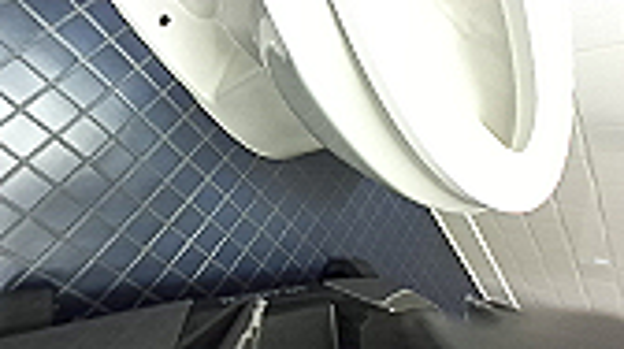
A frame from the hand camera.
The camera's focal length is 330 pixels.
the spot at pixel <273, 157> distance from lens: 0.64 m
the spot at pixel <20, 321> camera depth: 0.36 m
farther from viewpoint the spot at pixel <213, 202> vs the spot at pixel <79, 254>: the spot at pixel <213, 202>
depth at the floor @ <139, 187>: 0.53 m
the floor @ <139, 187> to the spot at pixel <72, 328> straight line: 0.24 m
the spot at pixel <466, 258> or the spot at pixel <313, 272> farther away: the spot at pixel <466, 258>
